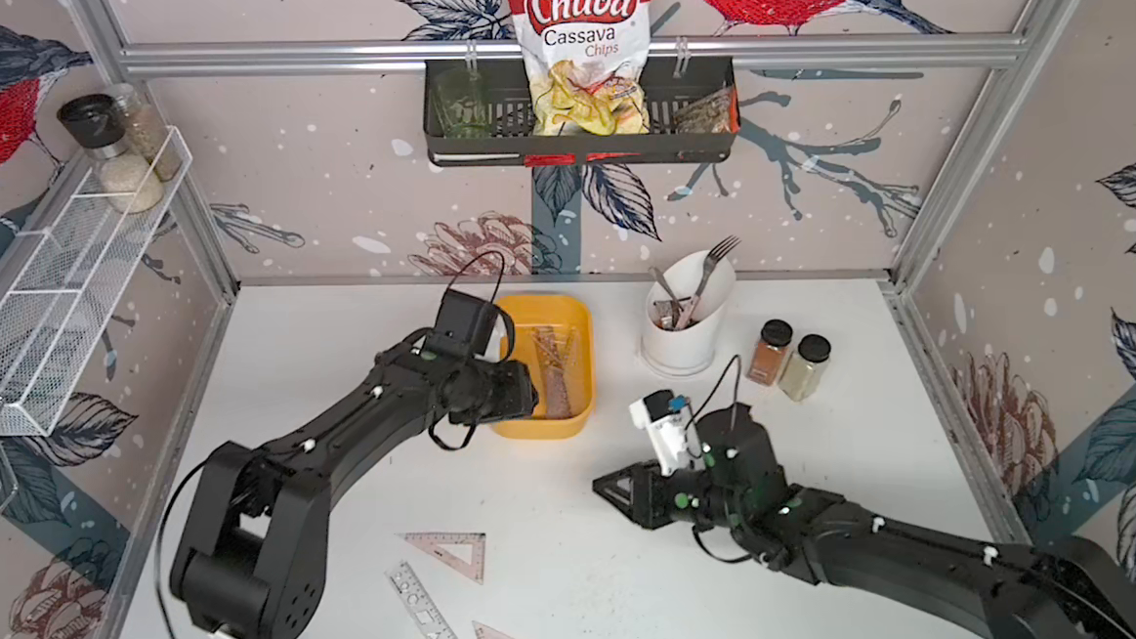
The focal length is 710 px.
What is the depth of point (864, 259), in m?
1.25
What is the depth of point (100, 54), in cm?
92.2
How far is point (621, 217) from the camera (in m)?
1.20
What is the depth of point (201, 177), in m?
1.12
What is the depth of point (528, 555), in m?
0.91
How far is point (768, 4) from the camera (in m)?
0.94
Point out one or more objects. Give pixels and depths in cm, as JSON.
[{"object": "black lid jar on shelf", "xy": [98, 121], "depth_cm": 78.8}]
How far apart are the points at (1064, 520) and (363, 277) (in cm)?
110.6
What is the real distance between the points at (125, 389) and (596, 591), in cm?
70.7
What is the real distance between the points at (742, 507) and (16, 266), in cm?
78.6
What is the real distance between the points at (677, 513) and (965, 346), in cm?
65.6
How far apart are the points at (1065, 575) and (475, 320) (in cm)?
53.2
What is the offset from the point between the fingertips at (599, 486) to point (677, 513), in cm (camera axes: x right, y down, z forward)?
7.4, 1.0, -9.3
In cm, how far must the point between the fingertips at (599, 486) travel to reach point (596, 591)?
14.3
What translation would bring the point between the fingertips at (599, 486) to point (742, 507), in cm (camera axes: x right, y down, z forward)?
12.0, -1.6, -17.4
